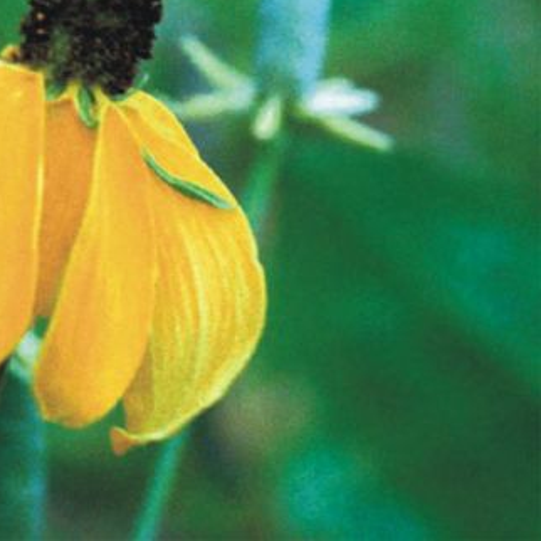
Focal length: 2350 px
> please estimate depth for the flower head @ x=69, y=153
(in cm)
~17.4 cm
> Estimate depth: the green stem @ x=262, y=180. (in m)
~0.206 m
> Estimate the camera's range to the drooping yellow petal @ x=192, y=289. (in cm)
~16.9 cm
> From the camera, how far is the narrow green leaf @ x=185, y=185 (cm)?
~16.7 cm
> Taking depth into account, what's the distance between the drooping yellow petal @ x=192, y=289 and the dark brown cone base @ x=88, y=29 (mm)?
~24 mm
